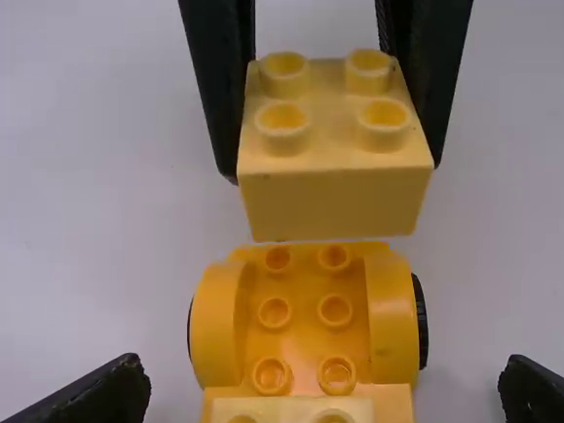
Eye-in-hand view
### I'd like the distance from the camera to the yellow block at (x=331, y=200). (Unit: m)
0.067 m

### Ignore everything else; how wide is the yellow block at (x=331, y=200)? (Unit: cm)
3.2 cm

